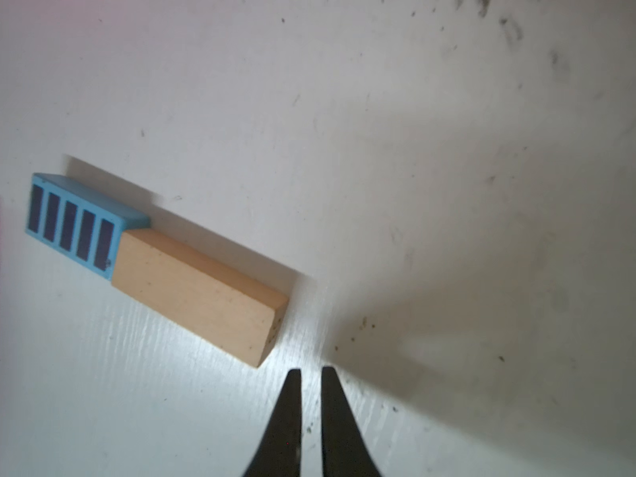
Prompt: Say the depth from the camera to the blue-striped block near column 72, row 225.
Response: The blue-striped block near column 72, row 225 sits about 11.4 centimeters away.

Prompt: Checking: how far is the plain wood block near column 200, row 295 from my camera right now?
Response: Estimated at 10.4 centimeters.

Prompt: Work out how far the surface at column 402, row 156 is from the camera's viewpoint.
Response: It's about 10.0 centimeters away.

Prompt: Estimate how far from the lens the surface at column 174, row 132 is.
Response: Looks like 11.5 centimeters.

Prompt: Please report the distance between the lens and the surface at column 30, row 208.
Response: 11.9 centimeters, roughly.

